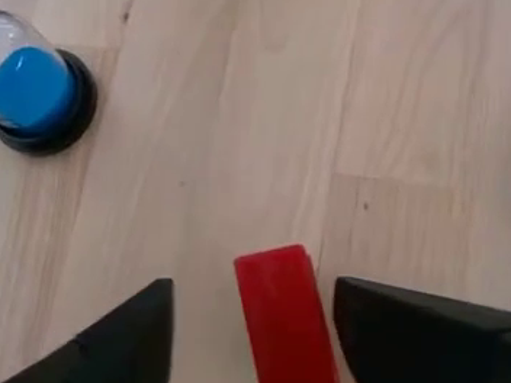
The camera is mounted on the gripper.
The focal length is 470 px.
[INFO] jaw tip to the small red block at 286,328 distance: 1.0 centimeters
